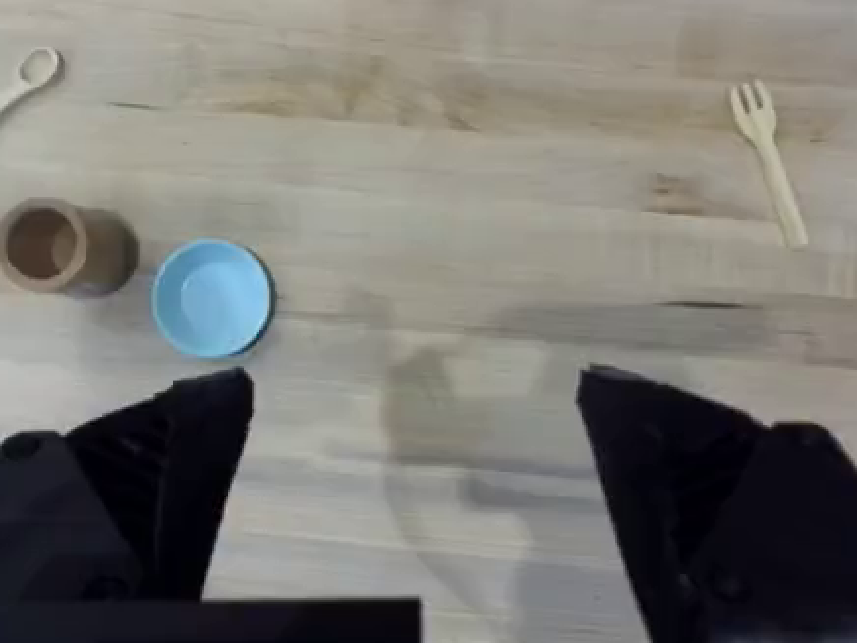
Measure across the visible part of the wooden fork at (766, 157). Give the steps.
Physical size ≈ 11.2 cm
Edges: (746, 84), (792, 247)
Size in the image = √((792 − 746)² + (247 − 84)²) = 169 px
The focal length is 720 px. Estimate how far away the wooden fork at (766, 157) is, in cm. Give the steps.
Distance = focal length × physical size / size in the image = 720 × 11.2 / 169 = 47.7 cm
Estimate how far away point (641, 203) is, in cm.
47.8
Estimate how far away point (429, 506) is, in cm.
47.9
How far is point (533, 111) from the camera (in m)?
0.481
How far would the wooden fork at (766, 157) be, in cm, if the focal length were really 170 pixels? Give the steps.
Distance = focal length × physical size / size in the image = 170 × 11.2 / 169 = 11.3 cm
